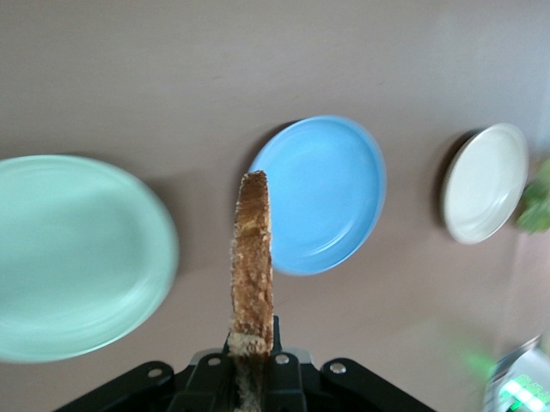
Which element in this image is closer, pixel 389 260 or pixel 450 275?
pixel 389 260

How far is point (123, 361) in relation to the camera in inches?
14.98

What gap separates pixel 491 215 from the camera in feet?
1.974

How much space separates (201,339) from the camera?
418 millimetres

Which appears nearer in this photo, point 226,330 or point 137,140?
point 137,140

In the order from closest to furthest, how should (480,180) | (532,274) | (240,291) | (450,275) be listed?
1. (240,291)
2. (480,180)
3. (450,275)
4. (532,274)

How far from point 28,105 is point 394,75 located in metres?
0.409

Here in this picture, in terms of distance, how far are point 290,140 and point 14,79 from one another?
26.0 centimetres

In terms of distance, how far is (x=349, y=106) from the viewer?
1.382 feet

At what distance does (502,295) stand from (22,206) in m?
0.855

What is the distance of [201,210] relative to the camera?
374 millimetres

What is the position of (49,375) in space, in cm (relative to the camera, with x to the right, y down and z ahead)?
(-24.1, 17.5, 34.9)

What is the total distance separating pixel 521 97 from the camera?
0.567 metres

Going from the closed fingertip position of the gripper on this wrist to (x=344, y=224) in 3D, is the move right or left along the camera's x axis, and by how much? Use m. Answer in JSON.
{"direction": "right", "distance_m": 0.102}

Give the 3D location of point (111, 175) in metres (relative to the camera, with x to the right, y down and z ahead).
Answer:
(-0.153, -0.032, 0.305)

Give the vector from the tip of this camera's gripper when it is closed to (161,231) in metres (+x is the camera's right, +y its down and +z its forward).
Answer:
(-0.108, -0.040, 0.177)

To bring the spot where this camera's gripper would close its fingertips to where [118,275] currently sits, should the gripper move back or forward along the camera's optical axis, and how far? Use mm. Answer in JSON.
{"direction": "forward", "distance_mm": 180}

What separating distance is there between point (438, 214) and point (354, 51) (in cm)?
30.5

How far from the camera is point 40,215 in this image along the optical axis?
30.0cm

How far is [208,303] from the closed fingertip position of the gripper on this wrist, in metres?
0.261

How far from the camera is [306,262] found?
43.6cm

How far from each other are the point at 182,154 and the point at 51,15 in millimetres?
155

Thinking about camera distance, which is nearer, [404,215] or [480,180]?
[404,215]

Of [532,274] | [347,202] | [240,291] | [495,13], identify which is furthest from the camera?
[532,274]

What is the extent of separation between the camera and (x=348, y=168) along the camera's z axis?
17.20 inches

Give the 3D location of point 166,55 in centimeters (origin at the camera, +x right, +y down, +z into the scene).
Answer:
(-10.7, -14.9, 31.8)

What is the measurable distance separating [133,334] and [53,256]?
0.414 ft
